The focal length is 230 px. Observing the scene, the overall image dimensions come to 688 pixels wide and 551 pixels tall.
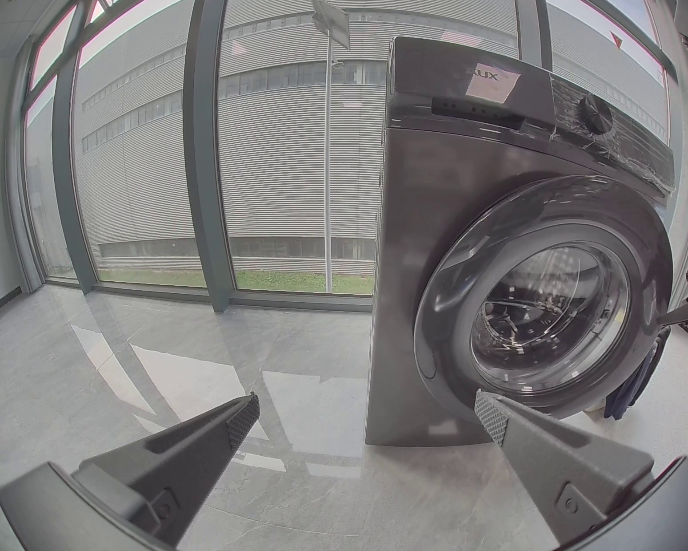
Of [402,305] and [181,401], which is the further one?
[181,401]

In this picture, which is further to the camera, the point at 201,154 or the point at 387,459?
the point at 201,154

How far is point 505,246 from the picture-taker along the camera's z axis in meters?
0.253

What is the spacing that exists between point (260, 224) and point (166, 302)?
807mm

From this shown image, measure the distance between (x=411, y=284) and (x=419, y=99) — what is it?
0.239m

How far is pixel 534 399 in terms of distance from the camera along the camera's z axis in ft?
1.143

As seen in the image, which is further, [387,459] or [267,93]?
[267,93]

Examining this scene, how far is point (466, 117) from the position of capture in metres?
0.219

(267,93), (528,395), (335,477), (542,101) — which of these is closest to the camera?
(542,101)

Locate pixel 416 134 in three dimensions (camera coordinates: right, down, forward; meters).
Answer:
(0.083, -0.166, 0.238)

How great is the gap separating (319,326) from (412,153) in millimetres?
918

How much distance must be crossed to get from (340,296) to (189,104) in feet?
3.804

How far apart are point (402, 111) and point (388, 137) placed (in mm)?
36

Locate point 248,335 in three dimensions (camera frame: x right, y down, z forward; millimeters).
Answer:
(-437, 270, 997)

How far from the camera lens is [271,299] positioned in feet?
3.940

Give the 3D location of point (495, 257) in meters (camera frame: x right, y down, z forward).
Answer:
(0.193, -0.025, 0.261)

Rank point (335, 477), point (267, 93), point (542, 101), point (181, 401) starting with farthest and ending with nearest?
point (267, 93) > point (181, 401) > point (335, 477) > point (542, 101)

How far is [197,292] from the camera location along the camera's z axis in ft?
4.127

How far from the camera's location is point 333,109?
0.849 meters

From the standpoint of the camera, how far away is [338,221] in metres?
1.056

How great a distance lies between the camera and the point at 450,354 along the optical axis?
337 mm

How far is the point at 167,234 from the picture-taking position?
45.30 inches

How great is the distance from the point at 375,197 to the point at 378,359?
2.564 ft
